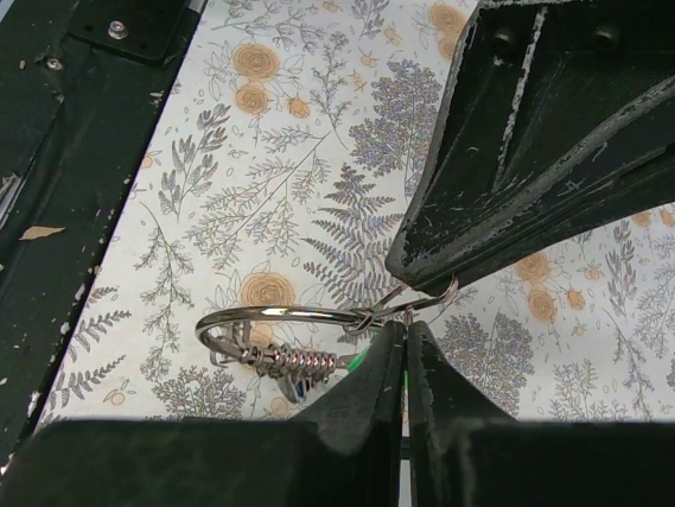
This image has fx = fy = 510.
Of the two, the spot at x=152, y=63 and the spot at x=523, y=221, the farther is the spot at x=152, y=63.
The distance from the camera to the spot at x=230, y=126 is 44 centimeters.
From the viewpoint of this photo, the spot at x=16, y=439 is 33 centimeters away.
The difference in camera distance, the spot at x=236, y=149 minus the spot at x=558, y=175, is 32 centimeters.
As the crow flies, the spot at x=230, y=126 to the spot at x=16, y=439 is 26 centimeters.
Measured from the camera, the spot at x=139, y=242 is 39 centimeters away.
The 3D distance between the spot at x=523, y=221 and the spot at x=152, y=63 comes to 40 centimeters.
